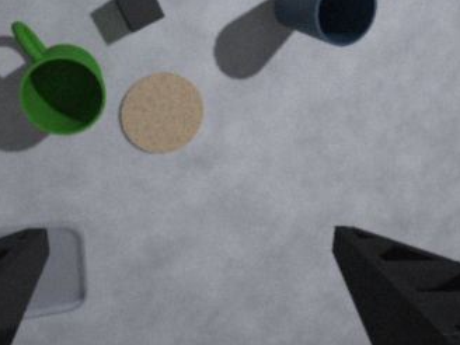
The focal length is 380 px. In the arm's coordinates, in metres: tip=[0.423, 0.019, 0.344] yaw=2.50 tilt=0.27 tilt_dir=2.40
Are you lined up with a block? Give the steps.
Block: pixel (139, 7)
Spot straight below the gripper: (104, 47)
Offset right in the image: about 0.035 m
Offset up in the image: about 0.044 m
Image right, in the arm's axes = (cos(yaw), sin(yaw)) = (cos(2.50), sin(2.50)) = (-0.801, 0.598)
Image up, in the arm's axes = (-sin(yaw), cos(yaw)) = (-0.598, -0.801)
Move = offset right * image right + offset up * image up = 0.035 * (-0.801, 0.598) + 0.044 * (-0.598, -0.801) = (-0.054, -0.014) m
Target = tip + move = (0.423, 0.019) + (-0.054, -0.014) = (0.369, 0.005) m
Length of the move = sqrt((-0.054)^2 + (-0.014)^2) = 0.056 m
Lined up (within 0.02 m)? 0.056 >= 0.02, so no
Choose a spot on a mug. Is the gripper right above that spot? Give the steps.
Mug: pixel (59, 86)
Spot straight below the gripper: (104, 47)
Offset right in the image: about -0.051 m
Offset up in the image: about -0.039 m
Image right, in the arm's axes = (cos(yaw), sin(yaw)) = (cos(2.50), sin(2.50)) = (-0.801, 0.598)
Image up, in the arm's axes = (-sin(yaw), cos(yaw)) = (-0.598, -0.801)
Move = offset right * image right + offset up * image up = -0.051 * (-0.801, 0.598) + (-0.039) * (-0.598, -0.801) = (0.064, 0.001) m
Target = tip + move = (0.423, 0.019) + (0.064, 0.001) = (0.487, 0.020) m
Length of the move = sqrt(0.064^2 + 0.001^2) = 0.064 m
Lined up (within 0.02 m)? 0.064 >= 0.02, so no
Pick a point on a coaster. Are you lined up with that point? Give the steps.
Coaster: pixel (161, 112)
Spot straight below the gripper: (104, 47)
Offset right in the image: about 0.061 m
Offset up in the image: about -0.079 m
Image right, in the arm's axes = (cos(yaw), sin(yaw)) = (cos(2.50), sin(2.50)) = (-0.801, 0.598)
Image up, in the arm's axes = (-sin(yaw), cos(yaw)) = (-0.598, -0.801)
Move = offset right * image right + offset up * image up = 0.061 * (-0.801, 0.598) + (-0.079) * (-0.598, -0.801) = (-0.002, 0.100) m
Target = tip + move = (0.423, 0.019) + (-0.002, 0.100) = (0.421, 0.119) m
Length of the move = sqrt((-0.002)^2 + 0.100^2) = 0.100 m
Lined up (within 0.02 m)? 0.100 >= 0.02, so no
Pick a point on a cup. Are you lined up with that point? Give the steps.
Cup: pixel (337, 9)
Spot straight below the gripper: (104, 47)
Offset right in the image: about 0.252 m
Offset up in the image: about 0.042 m
Image right, in the arm's axes = (cos(yaw), sin(yaw)) = (cos(2.50), sin(2.50)) = (-0.801, 0.598)
Image up, in the arm's axes = (-sin(yaw), cos(yaw)) = (-0.598, -0.801)
Move = offset right * image right + offset up * image up = 0.252 * (-0.801, 0.598) + 0.042 * (-0.598, -0.801) = (-0.227, 0.117) m
Target = tip + move = (0.423, 0.019) + (-0.227, 0.117) = (0.196, 0.136) m
Length of the move = sqrt((-0.227)^2 + 0.117^2) = 0.255 m
Lined up (within 0.02 m)? 0.255 >= 0.02, so no
